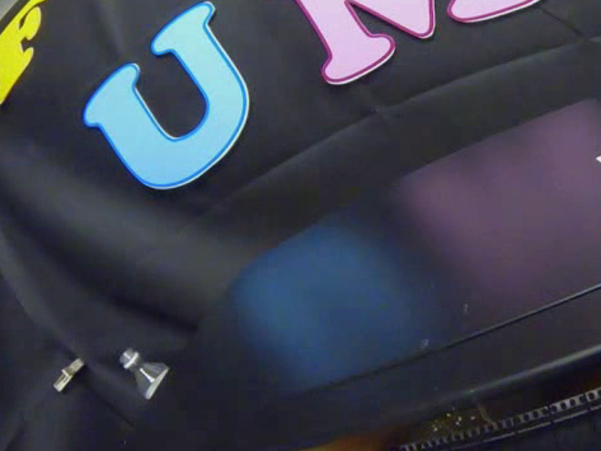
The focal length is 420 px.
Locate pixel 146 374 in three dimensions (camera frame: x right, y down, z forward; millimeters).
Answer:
(-218, 197, 489)

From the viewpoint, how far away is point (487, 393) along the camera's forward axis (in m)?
0.068

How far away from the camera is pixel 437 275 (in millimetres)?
123

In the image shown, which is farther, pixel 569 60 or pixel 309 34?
pixel 309 34

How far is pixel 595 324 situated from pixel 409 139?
22.33 inches

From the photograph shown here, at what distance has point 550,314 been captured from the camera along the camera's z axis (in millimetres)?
74

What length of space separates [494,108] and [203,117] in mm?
469

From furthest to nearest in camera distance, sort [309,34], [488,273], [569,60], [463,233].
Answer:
[309,34]
[569,60]
[463,233]
[488,273]

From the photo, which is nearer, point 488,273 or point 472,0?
point 488,273

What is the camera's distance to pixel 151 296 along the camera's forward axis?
2.691 ft

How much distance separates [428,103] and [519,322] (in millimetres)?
553

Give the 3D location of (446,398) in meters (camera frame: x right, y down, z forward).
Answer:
(0.028, 0.040, 0.074)

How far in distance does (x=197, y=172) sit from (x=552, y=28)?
0.618 m

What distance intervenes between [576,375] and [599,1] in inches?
25.98

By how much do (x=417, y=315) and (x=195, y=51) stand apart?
27.93 inches

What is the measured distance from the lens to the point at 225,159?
70.6 cm

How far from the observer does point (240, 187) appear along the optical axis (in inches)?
28.13

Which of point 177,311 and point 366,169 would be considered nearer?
point 366,169

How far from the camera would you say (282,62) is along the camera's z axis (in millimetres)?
623

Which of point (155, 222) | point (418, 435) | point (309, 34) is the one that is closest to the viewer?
point (418, 435)

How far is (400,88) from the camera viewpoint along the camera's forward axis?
57.7cm

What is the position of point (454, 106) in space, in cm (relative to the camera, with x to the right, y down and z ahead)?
(20.4, -20.5, 55.5)

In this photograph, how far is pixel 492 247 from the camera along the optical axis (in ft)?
0.381
